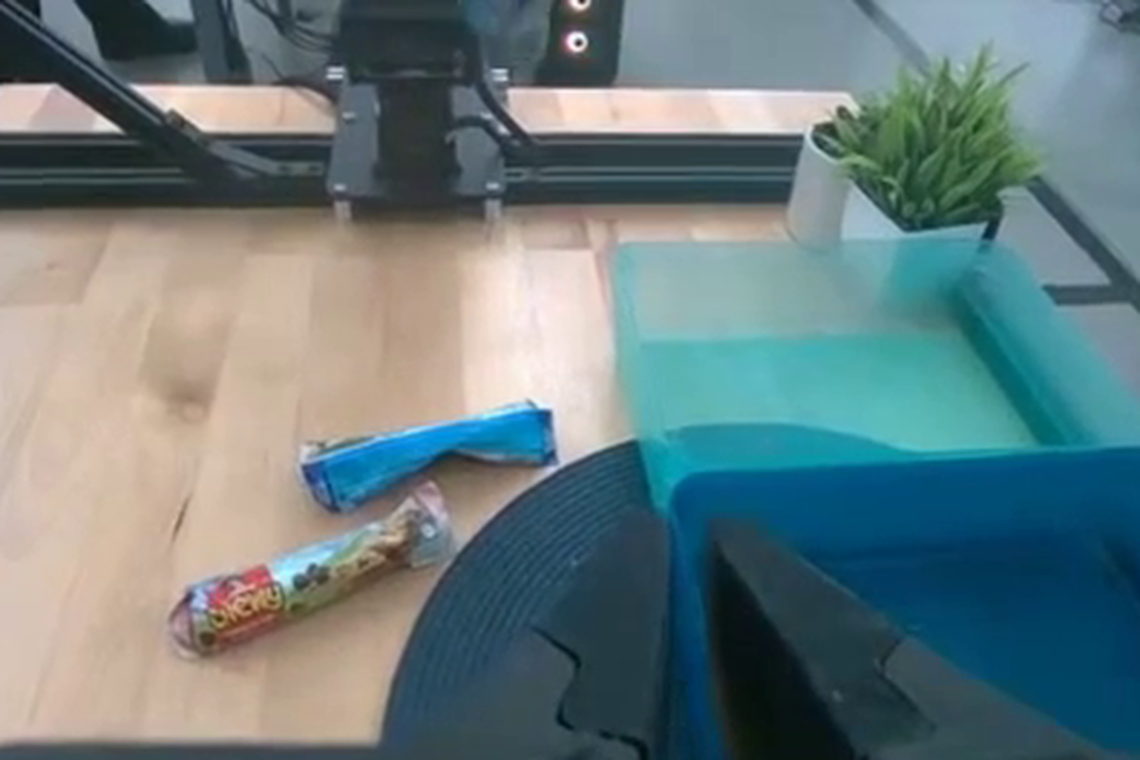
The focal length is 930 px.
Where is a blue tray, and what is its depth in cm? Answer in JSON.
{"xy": [1060, 562], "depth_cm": 49.5}
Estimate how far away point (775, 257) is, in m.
0.603
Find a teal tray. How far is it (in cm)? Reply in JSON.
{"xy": [899, 344], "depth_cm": 63.0}
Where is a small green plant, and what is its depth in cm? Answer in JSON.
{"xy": [937, 154], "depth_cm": 57.1}
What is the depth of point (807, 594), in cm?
8.2
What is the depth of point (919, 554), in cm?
48.9
